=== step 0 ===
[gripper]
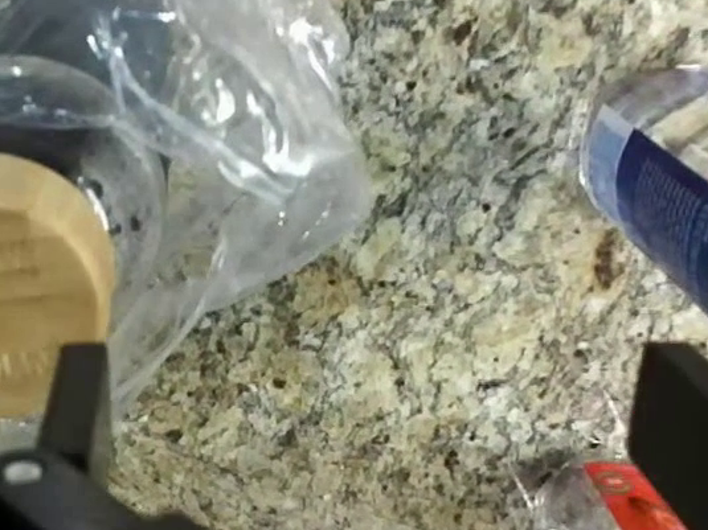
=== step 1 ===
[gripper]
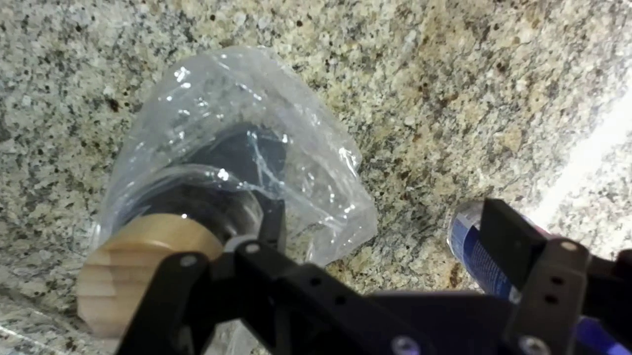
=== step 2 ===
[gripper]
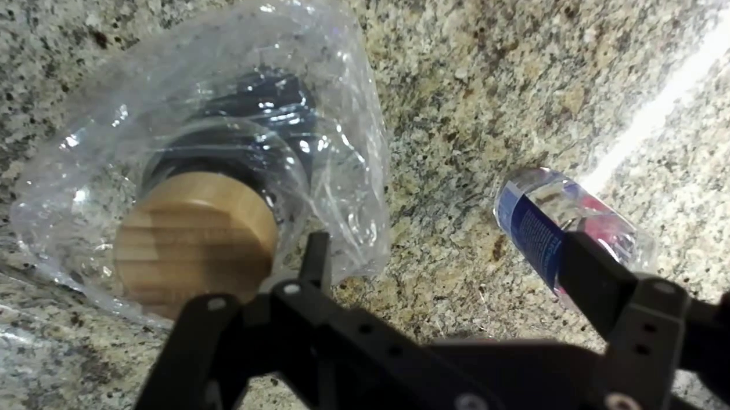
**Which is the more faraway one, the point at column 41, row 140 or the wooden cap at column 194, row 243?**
The point at column 41, row 140.

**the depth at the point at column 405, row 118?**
About 35.3 cm.

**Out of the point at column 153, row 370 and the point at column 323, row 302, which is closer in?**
The point at column 153, row 370.

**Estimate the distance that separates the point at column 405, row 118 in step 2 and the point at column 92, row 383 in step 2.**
About 30.0 cm.

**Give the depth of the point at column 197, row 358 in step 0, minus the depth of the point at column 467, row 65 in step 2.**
10.2 cm.

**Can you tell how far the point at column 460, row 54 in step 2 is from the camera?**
About 33.7 cm.

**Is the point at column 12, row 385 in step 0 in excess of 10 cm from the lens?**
Yep.

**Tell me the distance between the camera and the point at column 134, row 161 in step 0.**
About 21.7 cm.

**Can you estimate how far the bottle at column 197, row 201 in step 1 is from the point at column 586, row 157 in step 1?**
About 37.1 cm.

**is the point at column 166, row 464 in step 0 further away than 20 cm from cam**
Yep.

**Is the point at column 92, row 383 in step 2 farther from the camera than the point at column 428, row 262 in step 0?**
Nope.

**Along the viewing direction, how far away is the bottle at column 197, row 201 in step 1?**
About 15.9 cm.

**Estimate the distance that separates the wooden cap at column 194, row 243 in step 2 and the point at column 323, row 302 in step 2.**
About 5.1 cm.

